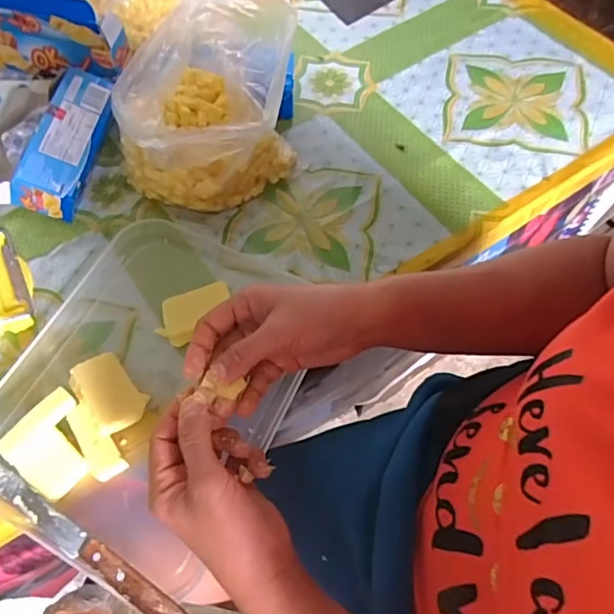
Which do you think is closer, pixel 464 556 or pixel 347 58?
pixel 464 556

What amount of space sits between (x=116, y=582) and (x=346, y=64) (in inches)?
25.21

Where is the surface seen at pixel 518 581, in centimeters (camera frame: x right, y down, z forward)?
(9.6, 12.7, 26.8)

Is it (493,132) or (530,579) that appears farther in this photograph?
(493,132)

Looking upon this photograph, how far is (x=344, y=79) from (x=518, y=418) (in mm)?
528

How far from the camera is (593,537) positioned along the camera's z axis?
239 millimetres

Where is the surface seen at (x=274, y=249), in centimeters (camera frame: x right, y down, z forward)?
(-3.8, -6.2, 56.2)

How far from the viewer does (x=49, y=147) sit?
1.745 ft

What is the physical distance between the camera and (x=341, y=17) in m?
0.741

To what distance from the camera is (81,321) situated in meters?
0.509

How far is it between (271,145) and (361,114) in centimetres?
13.7

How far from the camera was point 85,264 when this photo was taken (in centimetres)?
53.7

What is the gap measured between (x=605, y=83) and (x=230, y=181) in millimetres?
484

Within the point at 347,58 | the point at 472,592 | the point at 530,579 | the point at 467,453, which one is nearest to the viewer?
the point at 530,579

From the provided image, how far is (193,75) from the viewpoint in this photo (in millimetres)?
564

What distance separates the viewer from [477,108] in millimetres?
666

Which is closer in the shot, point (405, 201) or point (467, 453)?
point (467, 453)

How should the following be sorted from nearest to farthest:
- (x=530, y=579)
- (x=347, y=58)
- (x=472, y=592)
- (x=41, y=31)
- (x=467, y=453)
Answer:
(x=530, y=579) → (x=472, y=592) → (x=467, y=453) → (x=41, y=31) → (x=347, y=58)

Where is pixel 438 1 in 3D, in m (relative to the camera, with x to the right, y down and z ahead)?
(0.179, -0.430, 0.754)

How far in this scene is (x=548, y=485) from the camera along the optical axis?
0.265m

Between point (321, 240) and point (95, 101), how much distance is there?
0.310m

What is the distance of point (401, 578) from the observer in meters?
0.428

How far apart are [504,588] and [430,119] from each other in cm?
52.5
